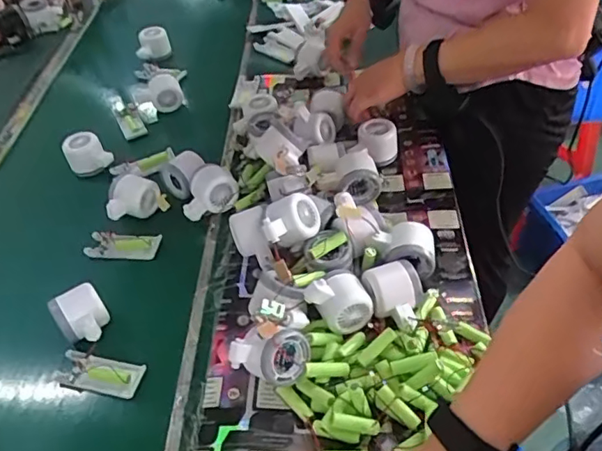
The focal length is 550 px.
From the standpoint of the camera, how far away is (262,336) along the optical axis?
0.54 metres

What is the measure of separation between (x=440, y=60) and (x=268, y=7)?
0.57 meters

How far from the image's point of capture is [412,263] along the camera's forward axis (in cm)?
64.8

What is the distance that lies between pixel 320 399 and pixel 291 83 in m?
0.62

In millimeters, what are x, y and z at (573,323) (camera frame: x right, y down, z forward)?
(191, 69, 383)

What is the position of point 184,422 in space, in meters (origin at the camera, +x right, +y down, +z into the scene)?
(-0.122, 0.206, 0.571)

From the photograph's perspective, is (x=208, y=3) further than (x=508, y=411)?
Yes

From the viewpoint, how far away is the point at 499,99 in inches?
31.12

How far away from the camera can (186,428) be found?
1.857 ft

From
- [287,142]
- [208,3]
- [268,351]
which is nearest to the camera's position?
[268,351]

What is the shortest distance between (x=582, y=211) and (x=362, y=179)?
3.123ft

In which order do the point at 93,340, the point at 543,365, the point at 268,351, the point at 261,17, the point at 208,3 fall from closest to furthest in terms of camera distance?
the point at 543,365
the point at 268,351
the point at 93,340
the point at 261,17
the point at 208,3

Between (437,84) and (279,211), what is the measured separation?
318 millimetres

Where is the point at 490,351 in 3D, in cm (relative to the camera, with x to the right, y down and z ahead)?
(14.3, 9.5, 41.1)

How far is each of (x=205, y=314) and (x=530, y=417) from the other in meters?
0.39

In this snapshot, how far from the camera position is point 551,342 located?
387 millimetres

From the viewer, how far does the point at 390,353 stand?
1.901ft

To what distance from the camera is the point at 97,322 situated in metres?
0.65

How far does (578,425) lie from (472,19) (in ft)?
1.73

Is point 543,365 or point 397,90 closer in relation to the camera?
point 543,365

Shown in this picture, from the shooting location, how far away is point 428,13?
81.7 centimetres

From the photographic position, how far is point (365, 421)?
1.727ft

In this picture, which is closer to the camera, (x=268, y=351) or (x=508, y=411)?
(x=508, y=411)
